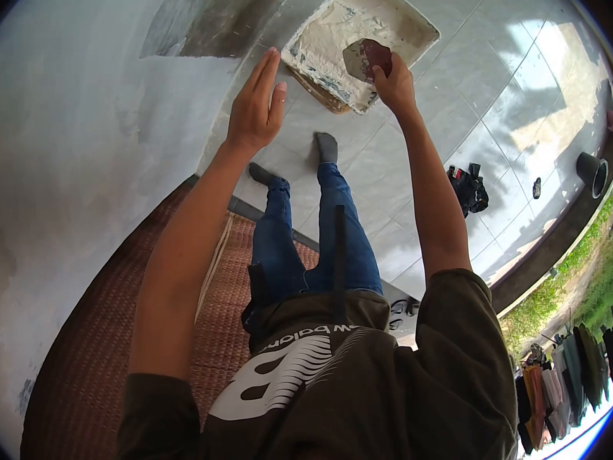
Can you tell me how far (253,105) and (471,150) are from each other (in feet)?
4.393

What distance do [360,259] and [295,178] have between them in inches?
32.89

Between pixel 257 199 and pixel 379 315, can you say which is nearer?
pixel 379 315

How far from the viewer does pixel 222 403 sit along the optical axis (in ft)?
0.658

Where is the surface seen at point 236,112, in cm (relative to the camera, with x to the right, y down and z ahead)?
(-10.2, -17.6, 30.8)

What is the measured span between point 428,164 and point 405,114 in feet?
0.291

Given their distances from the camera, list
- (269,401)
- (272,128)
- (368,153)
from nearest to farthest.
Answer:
(269,401), (272,128), (368,153)

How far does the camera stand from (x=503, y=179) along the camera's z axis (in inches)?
45.40

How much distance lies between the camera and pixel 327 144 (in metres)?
1.077

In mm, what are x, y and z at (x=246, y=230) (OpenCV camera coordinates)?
(-357, 0, 1365)

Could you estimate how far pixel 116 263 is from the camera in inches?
29.14

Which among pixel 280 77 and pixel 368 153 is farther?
pixel 368 153

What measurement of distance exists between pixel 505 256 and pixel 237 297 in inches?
79.32

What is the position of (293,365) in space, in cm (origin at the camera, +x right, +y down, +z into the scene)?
(-1.4, 16.9, 25.8)

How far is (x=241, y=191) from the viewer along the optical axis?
50.59 inches

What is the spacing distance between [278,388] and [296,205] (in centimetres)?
117.8

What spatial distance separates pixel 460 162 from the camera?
42.76 inches

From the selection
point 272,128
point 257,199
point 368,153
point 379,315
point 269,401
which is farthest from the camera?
point 257,199

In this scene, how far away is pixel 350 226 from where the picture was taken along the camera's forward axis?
0.631 meters

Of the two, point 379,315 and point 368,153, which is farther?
point 368,153

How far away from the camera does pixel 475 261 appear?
147.0cm

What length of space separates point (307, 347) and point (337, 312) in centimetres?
13.9

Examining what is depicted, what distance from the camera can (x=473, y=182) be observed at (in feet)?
3.590
